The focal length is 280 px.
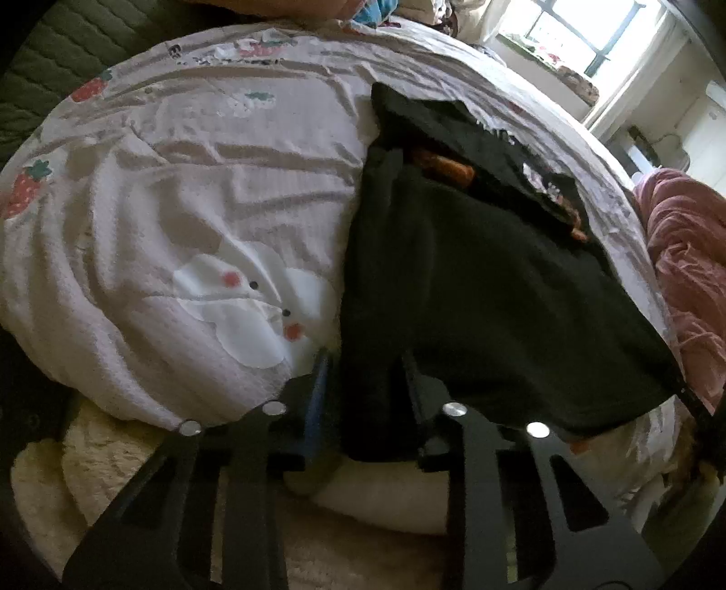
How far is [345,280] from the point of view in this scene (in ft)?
0.53

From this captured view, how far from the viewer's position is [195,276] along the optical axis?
0.425ft

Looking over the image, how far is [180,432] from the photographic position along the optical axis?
61 mm

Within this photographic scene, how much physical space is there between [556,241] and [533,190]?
7.5 cm

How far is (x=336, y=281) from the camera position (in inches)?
6.36

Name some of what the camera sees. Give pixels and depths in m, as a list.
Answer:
- black garment (476, 281): 0.188 m
- white bedspread (203, 181): 0.159 m

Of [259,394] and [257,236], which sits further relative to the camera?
[257,236]

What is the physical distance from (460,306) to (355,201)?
105 mm

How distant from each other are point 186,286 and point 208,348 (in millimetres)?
36

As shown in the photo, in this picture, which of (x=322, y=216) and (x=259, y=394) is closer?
(x=259, y=394)

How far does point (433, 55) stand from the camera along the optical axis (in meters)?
0.49

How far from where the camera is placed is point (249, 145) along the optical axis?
0.640 ft

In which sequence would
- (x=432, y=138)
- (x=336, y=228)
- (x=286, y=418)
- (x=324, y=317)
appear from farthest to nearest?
(x=432, y=138), (x=336, y=228), (x=324, y=317), (x=286, y=418)

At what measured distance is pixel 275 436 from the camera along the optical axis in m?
0.07

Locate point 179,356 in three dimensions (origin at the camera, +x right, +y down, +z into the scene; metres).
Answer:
(-0.087, 0.032, 0.109)

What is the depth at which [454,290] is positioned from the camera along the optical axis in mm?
178

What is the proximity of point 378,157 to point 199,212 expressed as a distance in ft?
0.52

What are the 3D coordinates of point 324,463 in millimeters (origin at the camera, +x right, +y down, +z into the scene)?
(-19, 85, 116)
